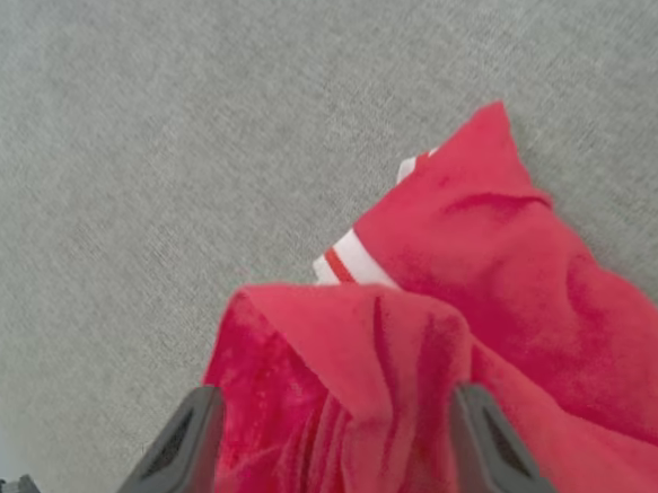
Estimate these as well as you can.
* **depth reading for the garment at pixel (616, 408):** 0.122 m
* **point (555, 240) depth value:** 0.137 m
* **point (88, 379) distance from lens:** 0.223 m
